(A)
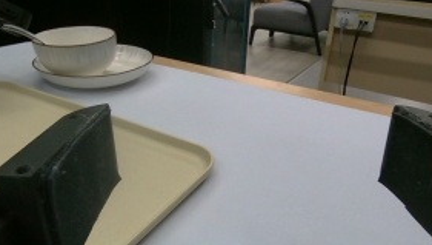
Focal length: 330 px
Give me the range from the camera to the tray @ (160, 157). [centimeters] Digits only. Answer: 33.4
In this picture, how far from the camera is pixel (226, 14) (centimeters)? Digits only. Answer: 192.8
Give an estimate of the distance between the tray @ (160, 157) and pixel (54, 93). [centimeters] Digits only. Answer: 24.5
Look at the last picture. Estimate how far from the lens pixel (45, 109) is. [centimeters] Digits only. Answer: 43.0
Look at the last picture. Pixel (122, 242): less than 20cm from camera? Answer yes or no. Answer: No.
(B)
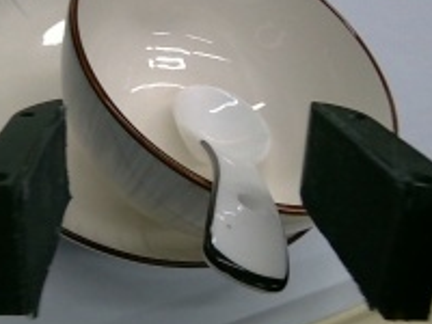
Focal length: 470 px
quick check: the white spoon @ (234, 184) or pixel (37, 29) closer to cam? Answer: white spoon @ (234, 184)
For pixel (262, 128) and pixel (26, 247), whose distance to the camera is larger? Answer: pixel (262, 128)
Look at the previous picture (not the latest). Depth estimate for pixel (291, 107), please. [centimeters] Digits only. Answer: 46.3
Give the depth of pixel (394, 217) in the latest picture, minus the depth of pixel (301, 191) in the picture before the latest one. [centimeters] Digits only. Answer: -21.3
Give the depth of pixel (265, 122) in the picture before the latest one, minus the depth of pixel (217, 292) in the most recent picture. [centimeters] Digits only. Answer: 23.1
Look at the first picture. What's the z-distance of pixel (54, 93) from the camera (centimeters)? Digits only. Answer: 48.7
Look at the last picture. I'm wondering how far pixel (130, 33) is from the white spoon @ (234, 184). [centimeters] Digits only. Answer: 9.7
